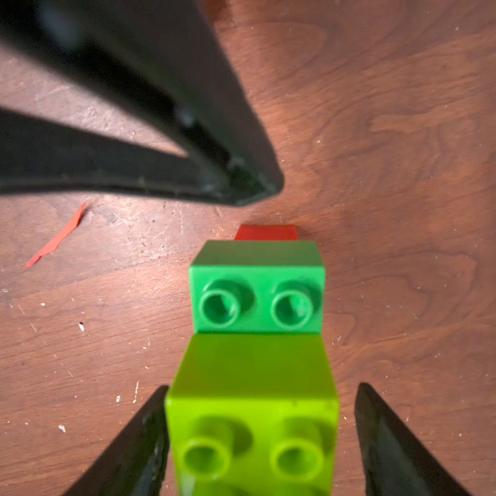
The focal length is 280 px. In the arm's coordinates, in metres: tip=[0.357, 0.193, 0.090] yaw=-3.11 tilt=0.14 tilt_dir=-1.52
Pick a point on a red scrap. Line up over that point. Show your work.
Red scrap: at (54, 241)
Spot straight below the gripper: (268, 286)
Gap right in the picture ≈ -0.129 m
Gap up in the picture ≈ 0.025 m
Picture right, in the arm's axes = (cos(yaw), sin(yaw)) = (cos(-3.11), sin(-3.11)) = (-1.000, -0.032)
Picture up, in the arm's axes = (-sin(yaw), cos(yaw)) = (0.032, -1.000)
Move = gap right × picture right + gap up × picture up = -0.129 × (-1.000, -0.032) + 0.025 × (0.032, -1.000) = (0.130, -0.021) m
New position = tip + move = (0.357, 0.193) + (0.130, -0.021) = (0.487, 0.172) m
Length of the move = √(0.130² + (-0.021)²) = 0.132 m
Lined up to begin with (within 0.02 m)? 0.132 ≥ 0.02, so no
